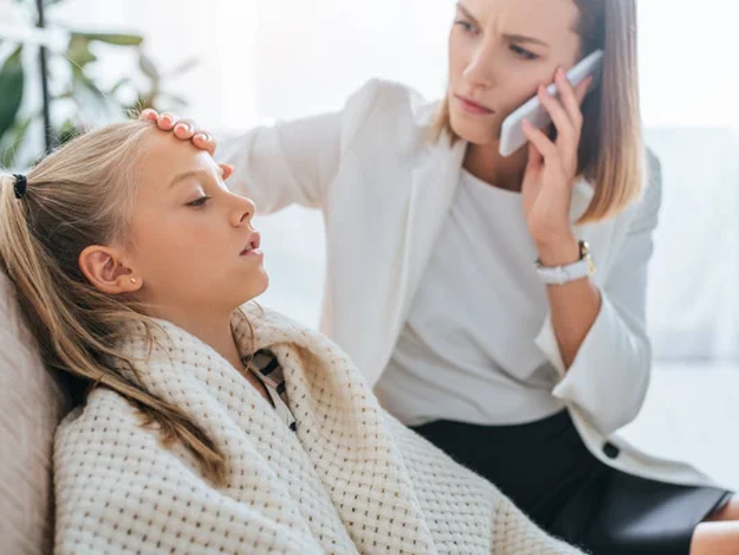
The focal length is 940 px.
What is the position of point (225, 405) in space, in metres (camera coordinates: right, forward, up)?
(-0.15, 0.97, -0.13)

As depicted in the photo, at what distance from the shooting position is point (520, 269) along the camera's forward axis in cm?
154

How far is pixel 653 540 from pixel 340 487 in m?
0.48

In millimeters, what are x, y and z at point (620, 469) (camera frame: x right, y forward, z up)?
(384, 1436, -294)

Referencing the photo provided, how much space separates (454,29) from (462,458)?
664 millimetres

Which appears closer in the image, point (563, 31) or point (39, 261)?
point (39, 261)

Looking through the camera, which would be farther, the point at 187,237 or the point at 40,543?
the point at 187,237

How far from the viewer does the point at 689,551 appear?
3.96 feet

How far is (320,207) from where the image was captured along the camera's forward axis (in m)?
1.60

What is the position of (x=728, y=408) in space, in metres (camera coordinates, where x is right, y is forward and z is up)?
(1.10, 2.87, -0.40)

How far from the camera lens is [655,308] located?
3.29 metres

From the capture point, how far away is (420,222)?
149cm

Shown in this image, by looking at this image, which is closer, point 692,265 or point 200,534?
point 200,534

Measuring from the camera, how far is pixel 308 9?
10.0 feet

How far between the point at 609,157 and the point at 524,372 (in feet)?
1.20

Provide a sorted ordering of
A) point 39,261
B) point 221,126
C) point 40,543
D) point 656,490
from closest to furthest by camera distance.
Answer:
point 40,543 < point 39,261 < point 656,490 < point 221,126

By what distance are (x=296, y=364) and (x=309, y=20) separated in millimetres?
2173

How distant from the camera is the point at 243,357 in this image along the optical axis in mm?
1136

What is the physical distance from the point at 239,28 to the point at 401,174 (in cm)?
181

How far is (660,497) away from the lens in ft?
4.50

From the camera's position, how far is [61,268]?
1021 mm

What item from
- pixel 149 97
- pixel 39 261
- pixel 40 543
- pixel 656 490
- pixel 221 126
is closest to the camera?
pixel 40 543

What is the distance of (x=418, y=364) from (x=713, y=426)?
1.60m
